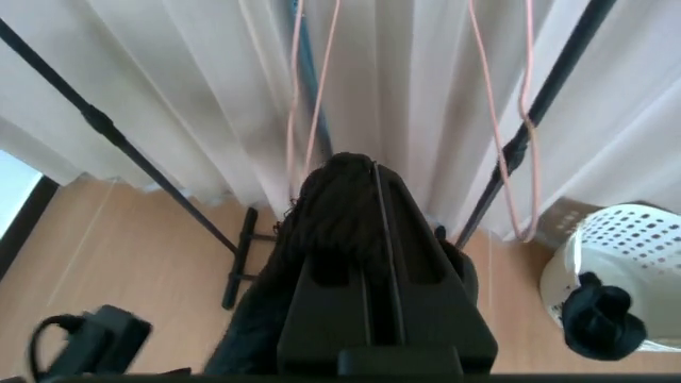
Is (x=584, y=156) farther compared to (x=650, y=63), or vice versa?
(x=584, y=156)

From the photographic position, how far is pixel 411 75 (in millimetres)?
605

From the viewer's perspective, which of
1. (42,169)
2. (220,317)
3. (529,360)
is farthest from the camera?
(42,169)

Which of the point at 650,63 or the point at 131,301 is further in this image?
the point at 131,301

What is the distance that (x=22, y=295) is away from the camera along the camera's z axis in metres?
1.382

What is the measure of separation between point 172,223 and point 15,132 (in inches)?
24.87

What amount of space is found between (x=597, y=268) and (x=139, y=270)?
167.4 centimetres

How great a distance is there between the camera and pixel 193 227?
1.447m

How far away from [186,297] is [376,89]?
1.064 meters

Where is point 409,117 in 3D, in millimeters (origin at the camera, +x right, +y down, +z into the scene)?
(147, -151, 704)

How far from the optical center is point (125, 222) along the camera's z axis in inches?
59.24

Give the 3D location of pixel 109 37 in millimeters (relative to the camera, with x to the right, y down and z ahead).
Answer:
(-473, -319, 708)

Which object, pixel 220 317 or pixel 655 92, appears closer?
pixel 655 92

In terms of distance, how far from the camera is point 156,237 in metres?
1.446

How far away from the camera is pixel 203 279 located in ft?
4.349

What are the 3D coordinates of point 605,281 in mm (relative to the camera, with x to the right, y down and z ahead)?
(879, 294, 1115)

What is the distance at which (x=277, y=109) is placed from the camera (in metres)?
0.794

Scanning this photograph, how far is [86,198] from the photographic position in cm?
159.9

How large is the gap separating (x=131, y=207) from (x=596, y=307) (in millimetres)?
1716

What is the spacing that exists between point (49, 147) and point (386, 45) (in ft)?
4.712

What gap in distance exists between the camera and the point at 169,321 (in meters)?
1.259

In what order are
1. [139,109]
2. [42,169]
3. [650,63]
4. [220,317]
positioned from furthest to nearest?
[42,169], [220,317], [139,109], [650,63]

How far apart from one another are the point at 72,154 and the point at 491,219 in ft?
5.155
